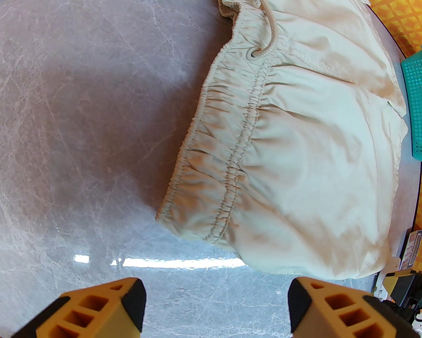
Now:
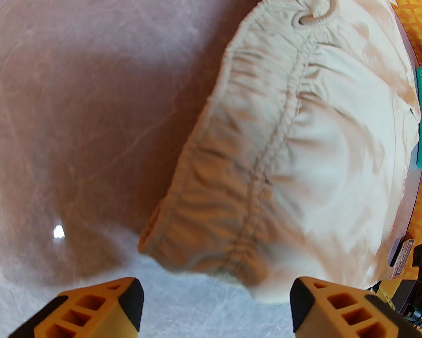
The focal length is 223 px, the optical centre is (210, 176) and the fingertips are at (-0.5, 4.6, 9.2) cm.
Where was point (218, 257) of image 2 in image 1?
[207, 220]
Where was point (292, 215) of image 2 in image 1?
[266, 194]
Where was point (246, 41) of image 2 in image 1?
[215, 77]
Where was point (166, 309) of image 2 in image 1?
[178, 279]
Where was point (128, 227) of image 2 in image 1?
[148, 208]
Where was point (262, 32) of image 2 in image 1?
[225, 69]
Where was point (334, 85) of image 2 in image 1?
[291, 95]
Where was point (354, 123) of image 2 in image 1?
[317, 122]
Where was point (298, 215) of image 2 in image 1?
[271, 193]
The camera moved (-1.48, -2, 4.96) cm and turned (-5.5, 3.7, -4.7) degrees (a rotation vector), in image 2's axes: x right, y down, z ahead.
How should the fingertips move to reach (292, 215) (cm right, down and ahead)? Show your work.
Same point in image 1: (266, 194)
Lens distortion: small
With the camera's turn undone = (266, 194) rotated by (5.5, -3.7, 4.7) degrees = (250, 176)
Parallax in x = 250 - 292 = -42 px
Pixels from centre = 250 - 210 = 40 px
Depth = (focal length · move right - pixels from centre · move ahead) / parallax = (223 · (-1.48) - 40 · 4.96) / (-42) = (-330.04 - 198.4) / (-42) = -528.44 / (-42) = 12.6 cm
Right of the camera ≈ 4.9 cm
Down from the camera ≈ 2.4 cm
From the fingertips = (right, down, depth) - fingertips = (4.9, 2.4, 12.6) - (-0.5, 4.6, 9.2) = (5.4, -2.2, 3.4) cm
Between the fingers? no
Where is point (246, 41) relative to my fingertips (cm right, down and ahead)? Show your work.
Same point in image 1: (215, 77)
Lens distortion: too large to triangulate
Depth ≈ 9.4 cm
Right of the camera ≈ 1.8 cm
Down from the camera ≈ -6.7 cm
From the fingertips = (right, down, depth) - fingertips = (1.8, -6.7, 9.4) - (-0.5, 4.6, 9.2) = (2.3, -11.3, 0.2) cm
Between the fingers? no
